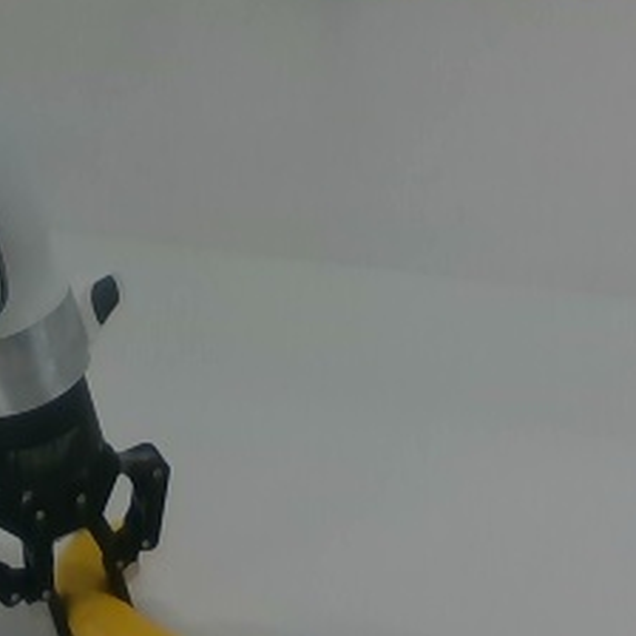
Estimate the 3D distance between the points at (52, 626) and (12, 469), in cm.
13.1
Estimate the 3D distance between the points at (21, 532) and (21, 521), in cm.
0.8
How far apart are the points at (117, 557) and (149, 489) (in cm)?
4.7
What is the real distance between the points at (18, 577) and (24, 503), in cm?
5.8
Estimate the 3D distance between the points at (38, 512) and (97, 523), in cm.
3.9
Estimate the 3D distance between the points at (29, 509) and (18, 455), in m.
0.052
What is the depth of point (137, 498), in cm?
100.8
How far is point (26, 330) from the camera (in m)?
0.894
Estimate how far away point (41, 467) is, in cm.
93.8
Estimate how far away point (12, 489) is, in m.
0.947
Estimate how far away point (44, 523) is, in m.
0.974
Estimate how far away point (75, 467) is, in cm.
94.6
